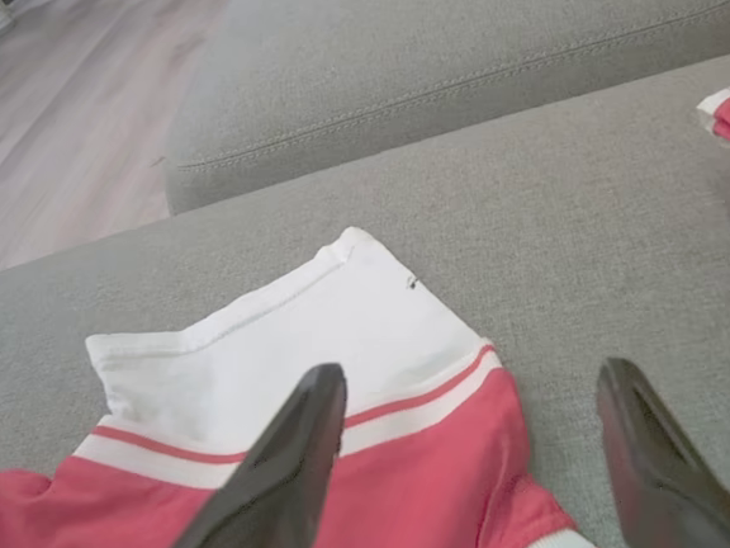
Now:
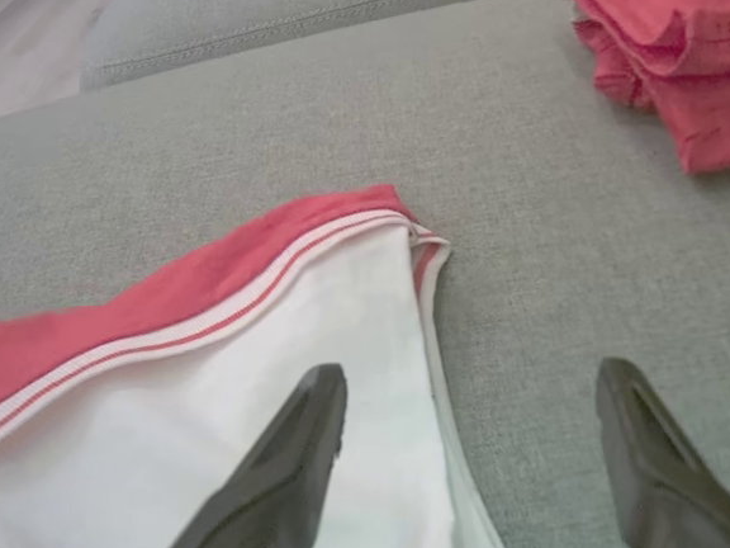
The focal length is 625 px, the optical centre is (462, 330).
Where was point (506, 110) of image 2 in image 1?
[667, 314]
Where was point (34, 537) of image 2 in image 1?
out of view
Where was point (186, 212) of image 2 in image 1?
hidden
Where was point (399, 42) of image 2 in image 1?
[515, 183]
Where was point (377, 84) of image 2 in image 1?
[496, 257]
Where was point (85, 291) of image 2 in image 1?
out of view
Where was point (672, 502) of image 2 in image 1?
on the gripper
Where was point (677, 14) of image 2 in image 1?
out of view
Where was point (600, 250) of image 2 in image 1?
out of view
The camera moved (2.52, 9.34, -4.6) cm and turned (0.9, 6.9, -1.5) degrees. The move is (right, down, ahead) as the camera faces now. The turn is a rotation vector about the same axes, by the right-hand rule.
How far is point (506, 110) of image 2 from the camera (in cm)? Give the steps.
In image 1: (667, 314)
Lens distortion: small
Without the rotation = (667, 314) rotated by (-0.9, -6.9, 1.5) degrees = (587, 328)
Shift in y = 328 - 110 = 218 px
Pixels from centre = 328 - 330 = -2 px
Depth = (focal length · move down - pixels from centre · move ahead) / shift = (625 · 9.34 - (-2) · (-4.6)) / 218 = (5837.5 - 9.2) / 218 = 5828.3 / 218 = 26.7 cm
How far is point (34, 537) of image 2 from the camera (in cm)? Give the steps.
In image 1: out of view, so can't triangulate
Estimated depth ≈ 14.2 cm
